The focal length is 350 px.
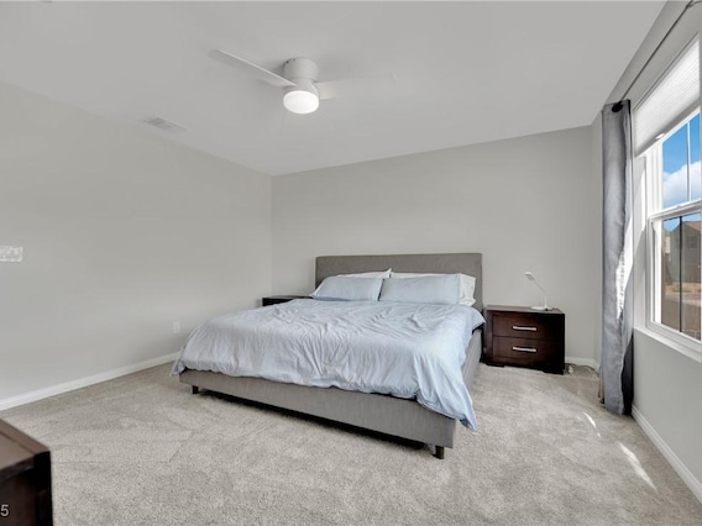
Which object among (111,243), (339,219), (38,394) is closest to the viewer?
(38,394)

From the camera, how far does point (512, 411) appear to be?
252 cm

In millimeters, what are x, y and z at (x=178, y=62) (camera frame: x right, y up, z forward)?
(-1167, 1355, 2277)

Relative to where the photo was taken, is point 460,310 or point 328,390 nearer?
point 328,390

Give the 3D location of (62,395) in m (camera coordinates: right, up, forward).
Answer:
(-2.35, -1.08, 2.70)

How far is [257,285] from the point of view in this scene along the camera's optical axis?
501 centimetres

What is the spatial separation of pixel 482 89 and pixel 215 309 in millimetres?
3670

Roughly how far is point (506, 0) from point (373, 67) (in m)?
0.86

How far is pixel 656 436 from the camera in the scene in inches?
81.6

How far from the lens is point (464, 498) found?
1.61 m

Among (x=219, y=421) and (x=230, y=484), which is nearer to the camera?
(x=230, y=484)

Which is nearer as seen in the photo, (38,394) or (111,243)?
(38,394)

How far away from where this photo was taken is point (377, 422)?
2035 mm

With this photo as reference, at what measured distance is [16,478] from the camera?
20.3 inches

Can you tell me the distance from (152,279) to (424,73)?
3.19 metres

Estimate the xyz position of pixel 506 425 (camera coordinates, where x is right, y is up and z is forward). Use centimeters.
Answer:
(101, -107, 232)

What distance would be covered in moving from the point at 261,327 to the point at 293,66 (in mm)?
1805

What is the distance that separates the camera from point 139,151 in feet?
11.1

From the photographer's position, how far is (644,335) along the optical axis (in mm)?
2311

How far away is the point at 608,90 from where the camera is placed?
9.37 ft

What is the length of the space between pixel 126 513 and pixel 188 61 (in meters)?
2.58

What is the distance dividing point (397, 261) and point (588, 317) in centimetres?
208

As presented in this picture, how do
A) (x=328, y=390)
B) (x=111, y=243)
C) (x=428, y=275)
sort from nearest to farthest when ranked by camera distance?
(x=328, y=390), (x=111, y=243), (x=428, y=275)
